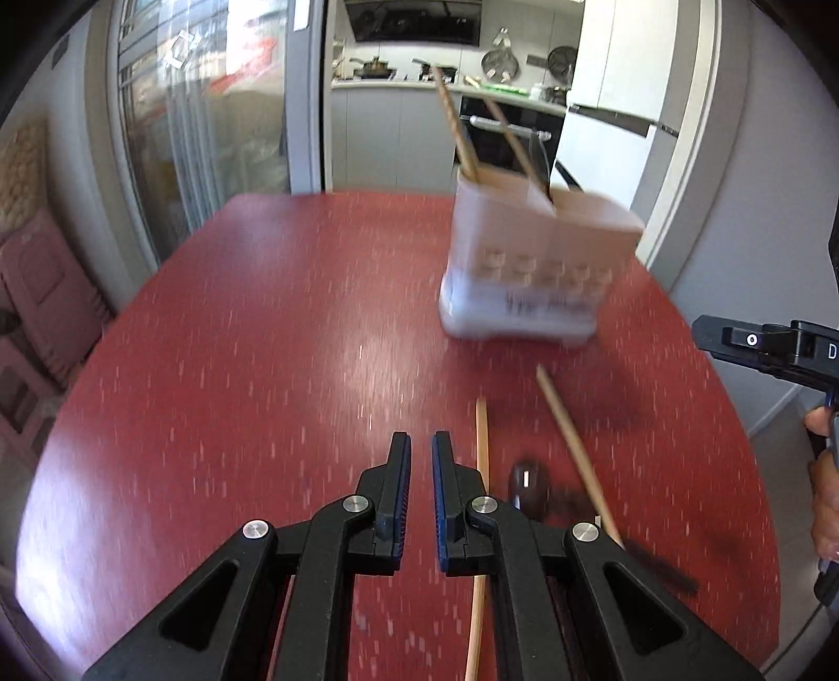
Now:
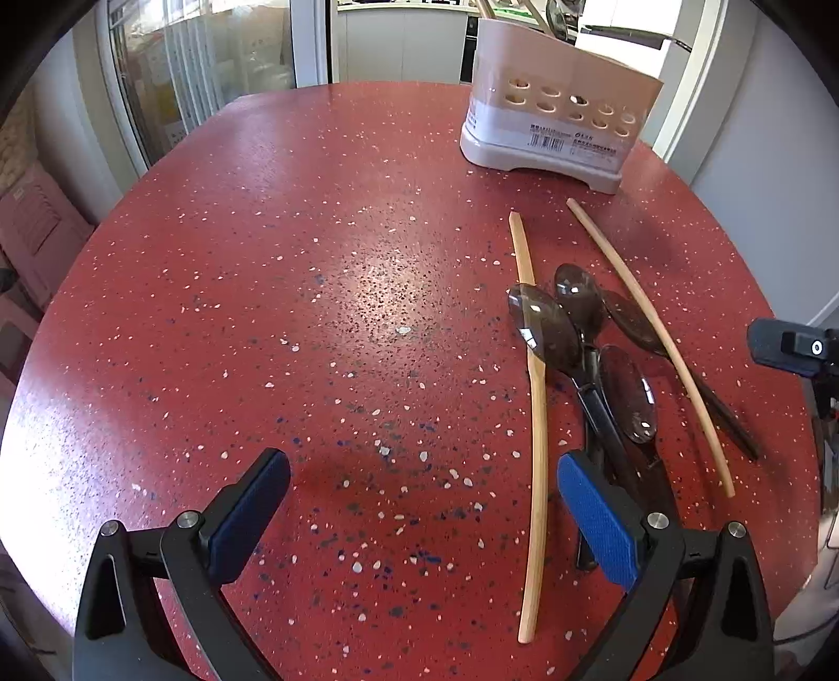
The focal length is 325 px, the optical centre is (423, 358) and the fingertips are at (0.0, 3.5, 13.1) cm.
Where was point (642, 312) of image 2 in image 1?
[588, 496]
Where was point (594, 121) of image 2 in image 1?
[569, 282]
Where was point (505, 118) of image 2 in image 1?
[480, 290]
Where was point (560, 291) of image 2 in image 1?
[515, 484]
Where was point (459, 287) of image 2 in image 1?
[423, 493]
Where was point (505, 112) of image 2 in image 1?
[480, 284]
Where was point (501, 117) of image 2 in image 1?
[476, 289]
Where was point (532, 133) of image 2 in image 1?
[506, 301]
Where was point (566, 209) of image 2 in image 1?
[533, 383]
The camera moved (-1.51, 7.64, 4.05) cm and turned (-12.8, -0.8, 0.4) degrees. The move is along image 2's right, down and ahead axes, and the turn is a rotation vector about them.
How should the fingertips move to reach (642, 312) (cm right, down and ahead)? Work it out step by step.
Same point in image 1: (588, 496)
Lens distortion: too large to triangulate
Depth by eye ≈ 15.7 cm
Right of the camera ≈ 12.8 cm
Down from the camera ≈ -2.7 cm
From the fingertips = (right, down, depth) − fingertips = (12.8, -2.7, 15.7) − (0.0, 3.5, 13.1) = (12.8, -6.2, 2.6) cm
Would closing now pinch that exact spot? no
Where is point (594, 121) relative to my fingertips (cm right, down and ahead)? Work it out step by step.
Same point in image 1: (569, 282)
Lens distortion: too large to triangulate
Depth by eye ≈ 17.9 cm
Right of the camera ≈ 13.7 cm
Down from the camera ≈ -19.0 cm
From the fingertips = (right, down, depth) − fingertips = (13.7, -19.0, 17.9) − (0.0, 3.5, 13.1) = (13.7, -22.5, 4.8) cm
Would closing now pinch that exact spot? no
